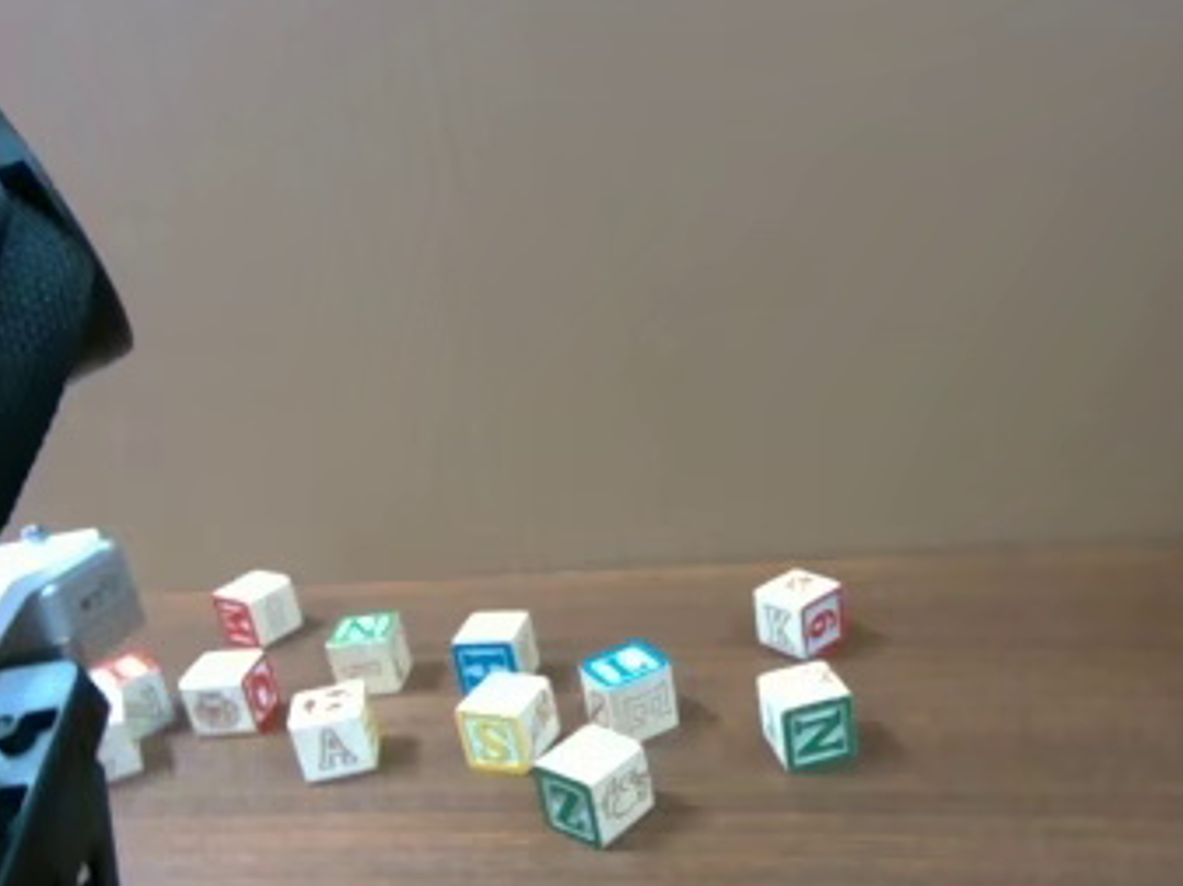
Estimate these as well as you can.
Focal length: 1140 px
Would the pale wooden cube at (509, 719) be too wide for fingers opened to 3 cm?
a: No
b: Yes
b
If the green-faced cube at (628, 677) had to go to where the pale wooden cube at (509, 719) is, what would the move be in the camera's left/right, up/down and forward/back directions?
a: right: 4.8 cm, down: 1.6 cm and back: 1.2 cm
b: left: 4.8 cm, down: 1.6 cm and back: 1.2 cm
b
